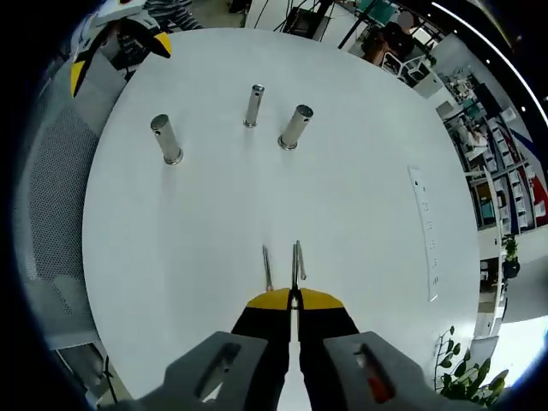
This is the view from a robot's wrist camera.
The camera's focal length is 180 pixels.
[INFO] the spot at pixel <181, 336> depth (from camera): 13.5 cm
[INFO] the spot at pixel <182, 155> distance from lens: 18.6 cm
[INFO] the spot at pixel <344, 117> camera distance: 28.5 cm
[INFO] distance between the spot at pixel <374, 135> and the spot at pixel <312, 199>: 20.5 cm
